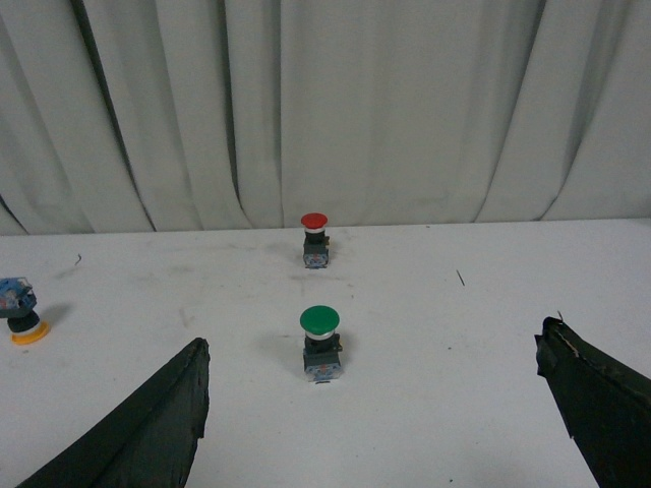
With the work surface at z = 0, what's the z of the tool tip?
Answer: 265 mm
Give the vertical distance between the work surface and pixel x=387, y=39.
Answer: 301 mm
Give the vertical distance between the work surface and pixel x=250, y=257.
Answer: 0 mm
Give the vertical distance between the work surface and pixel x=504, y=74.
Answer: 251 mm
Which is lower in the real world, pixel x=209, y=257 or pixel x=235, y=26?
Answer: pixel x=209, y=257
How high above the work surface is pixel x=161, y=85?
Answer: 253 mm
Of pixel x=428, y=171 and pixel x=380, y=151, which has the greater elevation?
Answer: pixel x=380, y=151
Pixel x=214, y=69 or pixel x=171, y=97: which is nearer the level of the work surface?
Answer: pixel x=171, y=97
